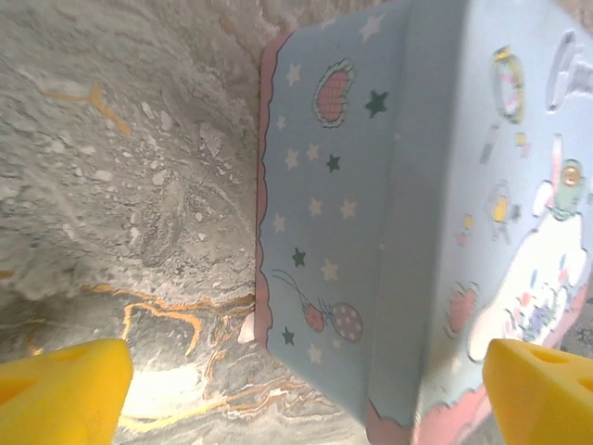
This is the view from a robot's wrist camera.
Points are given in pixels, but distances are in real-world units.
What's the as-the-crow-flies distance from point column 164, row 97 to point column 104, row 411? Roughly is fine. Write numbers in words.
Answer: Eighty-four millimetres.
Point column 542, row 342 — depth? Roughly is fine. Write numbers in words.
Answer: One hundred fifty-five millimetres.
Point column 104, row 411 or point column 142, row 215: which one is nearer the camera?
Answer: Point column 104, row 411.
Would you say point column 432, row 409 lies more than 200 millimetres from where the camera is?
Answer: No.
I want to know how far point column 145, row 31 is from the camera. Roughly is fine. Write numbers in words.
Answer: One hundred millimetres.
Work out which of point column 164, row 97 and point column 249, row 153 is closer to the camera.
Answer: Point column 164, row 97.
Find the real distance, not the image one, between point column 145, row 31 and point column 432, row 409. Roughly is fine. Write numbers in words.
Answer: One hundred twenty-eight millimetres.
